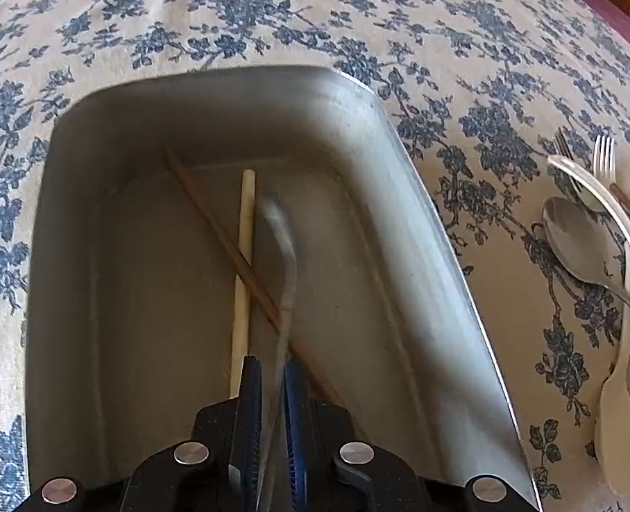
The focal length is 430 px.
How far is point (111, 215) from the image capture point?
171 millimetres

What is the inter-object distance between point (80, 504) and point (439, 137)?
9.36 inches

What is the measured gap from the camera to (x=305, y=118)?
17.9cm

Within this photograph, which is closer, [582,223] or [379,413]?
[379,413]

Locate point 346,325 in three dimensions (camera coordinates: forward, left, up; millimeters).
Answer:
(164, -12, -27)

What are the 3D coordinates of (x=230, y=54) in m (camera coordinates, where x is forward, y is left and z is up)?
(0.250, 0.052, 0.131)

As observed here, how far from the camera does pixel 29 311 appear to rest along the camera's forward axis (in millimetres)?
93

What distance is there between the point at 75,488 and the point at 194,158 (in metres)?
0.152

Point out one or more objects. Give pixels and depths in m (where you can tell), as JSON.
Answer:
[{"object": "metal tray", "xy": [420, 181]}, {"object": "pale spoon", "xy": [285, 264], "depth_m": 0.173}]

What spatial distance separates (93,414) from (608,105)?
441 mm

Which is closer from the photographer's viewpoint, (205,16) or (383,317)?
(383,317)

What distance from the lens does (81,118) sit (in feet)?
0.454

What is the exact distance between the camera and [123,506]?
60mm

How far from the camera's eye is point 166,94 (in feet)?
0.507

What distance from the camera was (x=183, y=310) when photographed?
0.513 feet

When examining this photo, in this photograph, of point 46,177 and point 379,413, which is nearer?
point 46,177

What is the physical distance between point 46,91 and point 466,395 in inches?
10.92

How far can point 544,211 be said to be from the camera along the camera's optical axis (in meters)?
0.206
